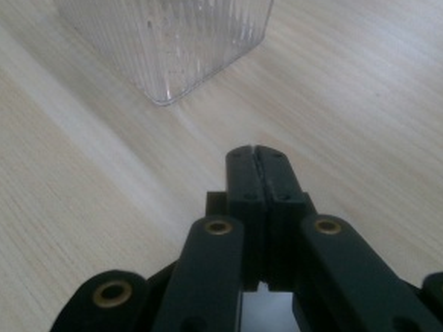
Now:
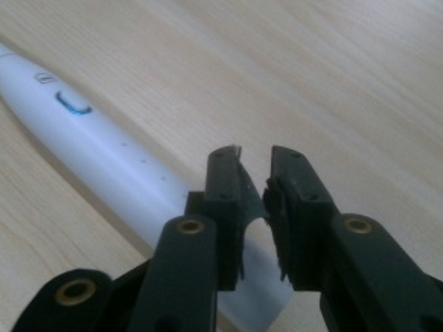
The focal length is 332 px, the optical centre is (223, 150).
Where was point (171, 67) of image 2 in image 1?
hidden
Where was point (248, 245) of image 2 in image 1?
out of view
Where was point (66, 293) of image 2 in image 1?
on the gripper
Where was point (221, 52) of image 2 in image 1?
hidden
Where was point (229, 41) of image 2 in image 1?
hidden
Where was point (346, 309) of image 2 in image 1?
on the gripper
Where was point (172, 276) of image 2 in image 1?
on the gripper
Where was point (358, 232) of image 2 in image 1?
on the gripper
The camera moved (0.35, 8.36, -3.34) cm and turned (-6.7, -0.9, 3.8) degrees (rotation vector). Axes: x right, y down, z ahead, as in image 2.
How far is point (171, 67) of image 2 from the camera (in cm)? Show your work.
Match in image 1: hidden, so can't triangulate
Depth by eye ≈ 16.3 cm
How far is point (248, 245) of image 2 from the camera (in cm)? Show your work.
Match in image 1: out of view, so can't triangulate
Depth by eye ≈ 10.6 cm
